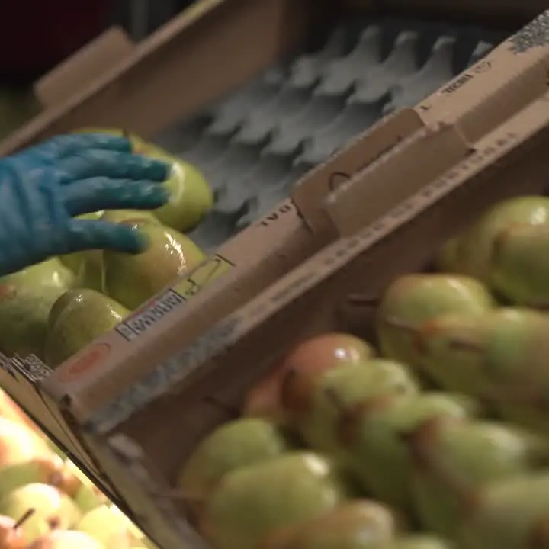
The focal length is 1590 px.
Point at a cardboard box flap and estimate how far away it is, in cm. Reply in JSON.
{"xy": [396, 177], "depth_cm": 106.6}
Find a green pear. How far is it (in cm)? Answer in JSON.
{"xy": [390, 440], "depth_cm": 92.7}
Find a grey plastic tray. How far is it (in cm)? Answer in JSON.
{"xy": [314, 110], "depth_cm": 144.3}
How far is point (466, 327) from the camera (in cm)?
95.4
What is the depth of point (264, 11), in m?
1.556
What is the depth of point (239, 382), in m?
1.045
